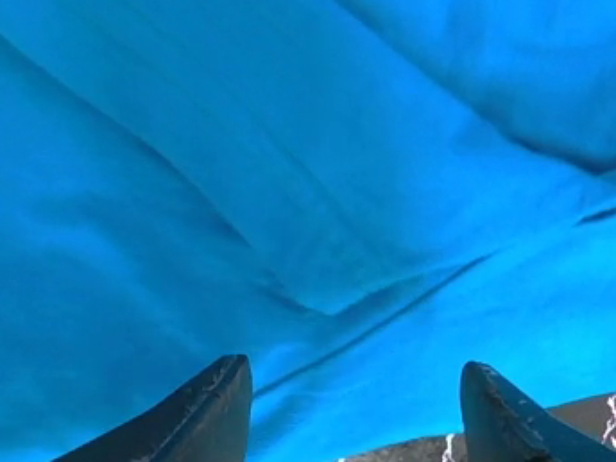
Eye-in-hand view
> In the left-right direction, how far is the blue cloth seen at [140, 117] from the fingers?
Left: 4.2 centimetres.
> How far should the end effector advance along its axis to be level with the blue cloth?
3.0 centimetres.
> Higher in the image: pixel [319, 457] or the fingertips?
The fingertips.
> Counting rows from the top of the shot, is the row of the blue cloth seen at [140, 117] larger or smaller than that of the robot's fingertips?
Smaller.
